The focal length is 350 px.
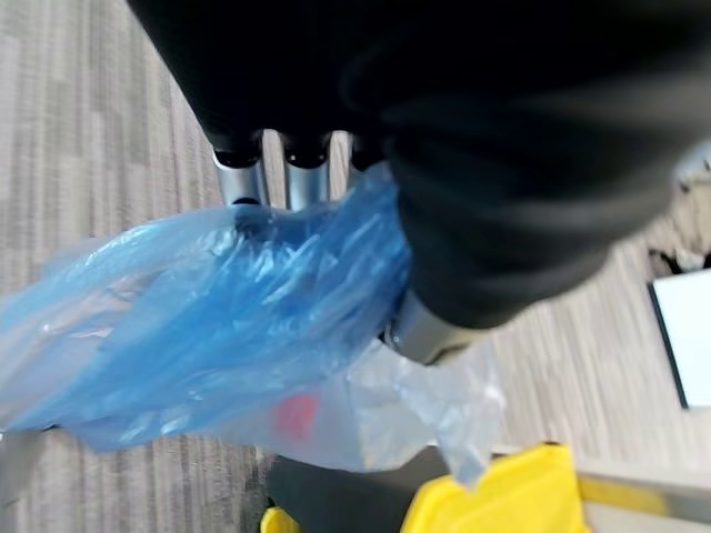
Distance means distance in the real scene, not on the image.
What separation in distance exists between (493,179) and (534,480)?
0.47 meters

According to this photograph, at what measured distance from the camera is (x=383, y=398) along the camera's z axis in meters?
0.16

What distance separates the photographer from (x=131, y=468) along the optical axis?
1.723 ft

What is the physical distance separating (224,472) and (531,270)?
678 millimetres

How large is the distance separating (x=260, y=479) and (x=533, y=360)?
948 mm

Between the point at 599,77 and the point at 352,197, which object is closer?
the point at 599,77

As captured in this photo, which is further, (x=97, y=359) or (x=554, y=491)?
(x=554, y=491)

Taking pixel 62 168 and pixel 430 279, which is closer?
pixel 430 279

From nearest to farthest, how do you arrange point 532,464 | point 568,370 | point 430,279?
point 430,279 < point 532,464 < point 568,370

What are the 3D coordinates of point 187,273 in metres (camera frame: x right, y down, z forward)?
(-0.064, -0.005, 0.127)

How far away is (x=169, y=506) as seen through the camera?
1.778 ft

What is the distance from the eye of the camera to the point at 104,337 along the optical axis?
14.1cm

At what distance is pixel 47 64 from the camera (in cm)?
56.7

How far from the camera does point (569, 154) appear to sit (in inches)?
1.82

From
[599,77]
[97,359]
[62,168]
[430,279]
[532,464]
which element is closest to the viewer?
[599,77]

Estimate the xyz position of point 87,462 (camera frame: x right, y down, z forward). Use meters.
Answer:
(-0.395, 0.252, 0.496)

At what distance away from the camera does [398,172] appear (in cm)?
6.6

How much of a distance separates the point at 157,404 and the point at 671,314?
8.443 ft

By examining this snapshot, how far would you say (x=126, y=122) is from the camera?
61.9cm

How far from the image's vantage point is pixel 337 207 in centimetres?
11.9

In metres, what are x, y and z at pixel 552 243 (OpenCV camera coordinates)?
(0.030, -0.007, 0.055)

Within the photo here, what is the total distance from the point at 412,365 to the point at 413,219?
8.9cm

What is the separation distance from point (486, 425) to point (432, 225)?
132 mm
